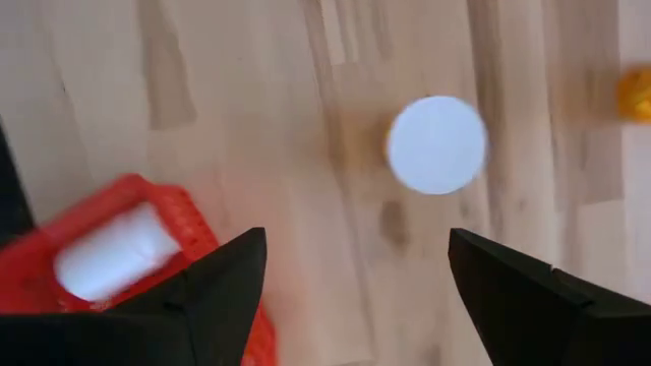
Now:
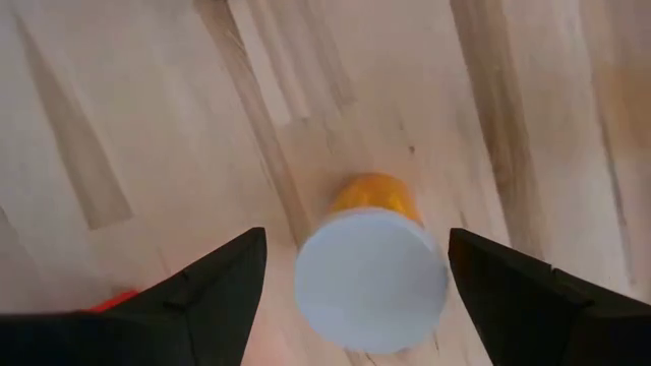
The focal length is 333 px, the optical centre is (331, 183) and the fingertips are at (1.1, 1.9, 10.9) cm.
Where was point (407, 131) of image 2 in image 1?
[426, 81]
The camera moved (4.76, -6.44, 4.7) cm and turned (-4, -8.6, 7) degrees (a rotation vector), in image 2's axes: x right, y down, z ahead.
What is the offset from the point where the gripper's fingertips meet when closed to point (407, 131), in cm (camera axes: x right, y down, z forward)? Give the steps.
Same point in image 1: (426, 81)
Lens distortion: small
With the camera's turn undone = (426, 81) rotated by (4, 8.6, -7) degrees = (470, 34)
Disparity in y = 34 − 131 = -97 px
Pixels from centre = 34 − 183 = -149 px
Depth = (focal length × move down − pixels from centre × move ahead) ÷ disparity = (333 × (-6.44) − (-149) × 4.7) ÷ (-97) = (-2144.52 − (-700.3)) ÷ (-97) = -1444.22 ÷ (-97) = 14.9 cm
Right of the camera = (x − centre x) × depth ÷ focal length = (407 − 331) × 14.9 ÷ 333 = 3.4 cm
Down from the camera = (y − centre y) × depth ÷ focal length = (131 − 183) × 14.9 ÷ 333 = -2.3 cm
Offset = (right, down, depth) − fingertips = (3.4, -2.3, 14.9) − (1.1, 1.9, 10.9) = (2.3, -4.2, 4.0) cm
If I closed now, would that point be between the fingertips? no
